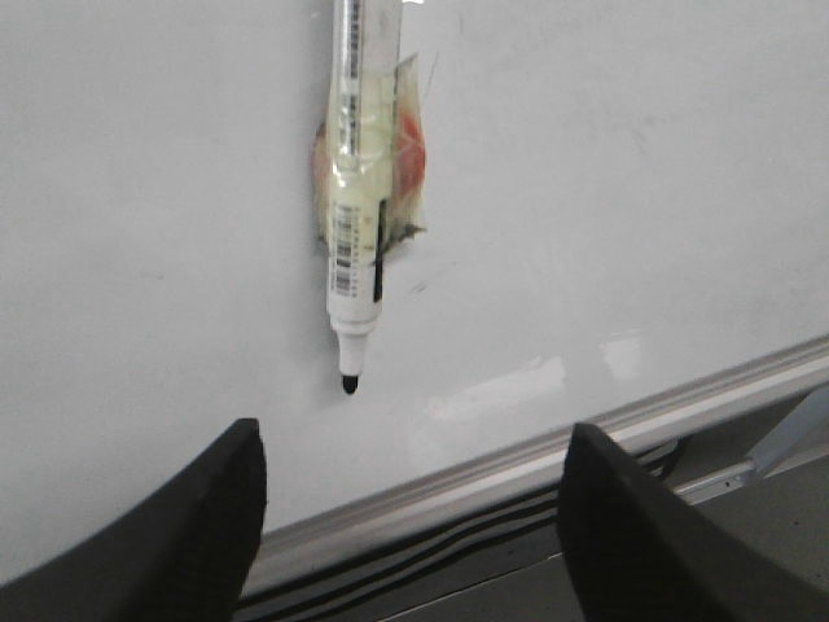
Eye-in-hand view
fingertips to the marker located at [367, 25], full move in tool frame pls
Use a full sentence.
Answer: Go 10 mm to the left, 76 mm up and 60 mm forward.
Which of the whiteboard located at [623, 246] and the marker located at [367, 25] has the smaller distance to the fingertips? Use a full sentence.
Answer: When the whiteboard and the marker are compared by distance to the fingertips, the closer is the marker.
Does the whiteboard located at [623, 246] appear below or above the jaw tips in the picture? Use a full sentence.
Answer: In the picture, the whiteboard located at [623, 246] is above the jaw tips.
